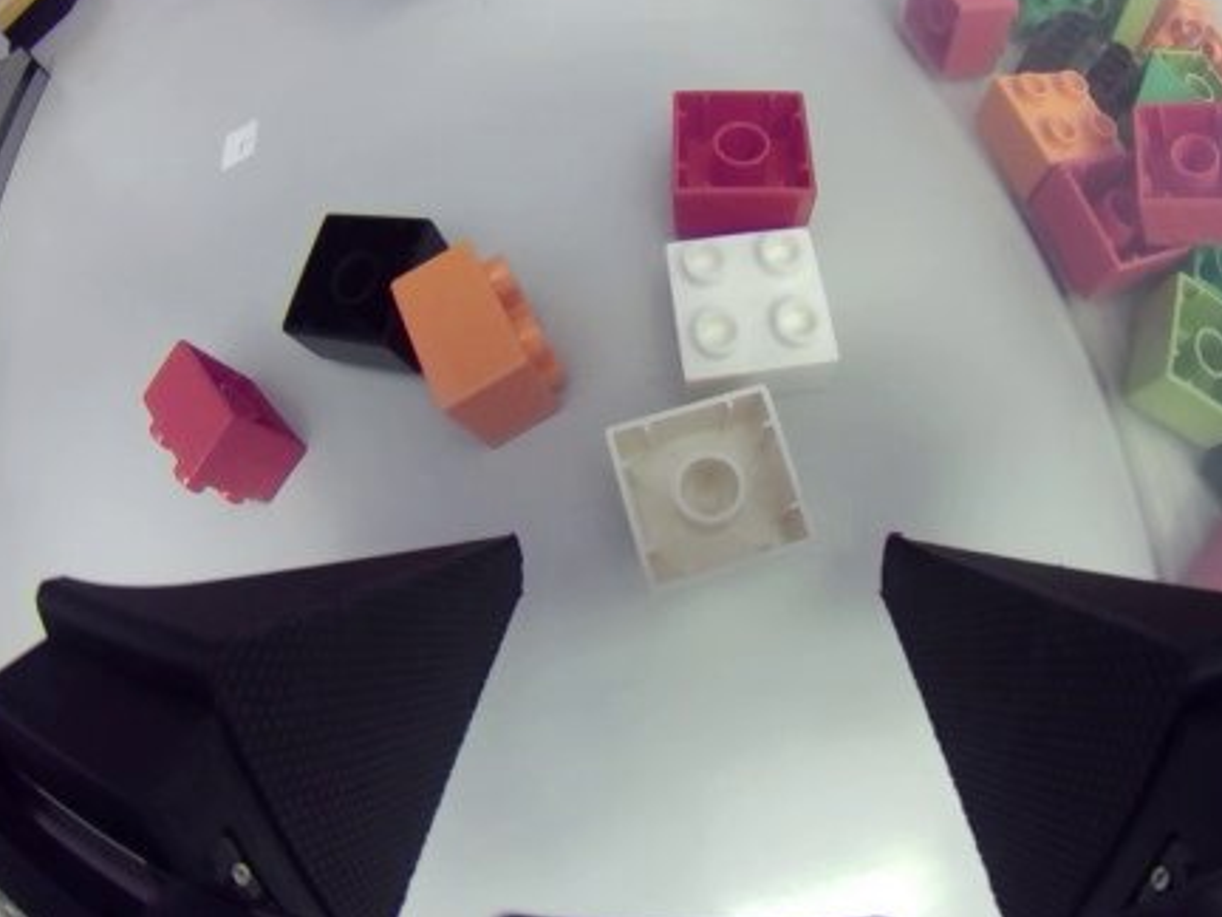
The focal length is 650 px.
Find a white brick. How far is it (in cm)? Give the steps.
Pixel: (751, 301)
Edge pixels: (673, 315), (824, 293)
Span in pixels = √((824 − 673)² + (315 − 293)²) = 153 px
Actual span ≈ 3.2 cm
Depth = focal length × actual span ÷ span in pixels = 650 × 3.2 ÷ 153 = 13.6 cm
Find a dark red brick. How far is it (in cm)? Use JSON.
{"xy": [742, 159], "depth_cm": 15.0}
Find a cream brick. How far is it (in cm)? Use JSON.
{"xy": [714, 485], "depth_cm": 11.9}
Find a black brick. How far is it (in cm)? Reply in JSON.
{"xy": [360, 284], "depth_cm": 13.2}
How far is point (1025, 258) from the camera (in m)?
0.157
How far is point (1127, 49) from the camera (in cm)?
9.2
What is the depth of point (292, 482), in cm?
13.7
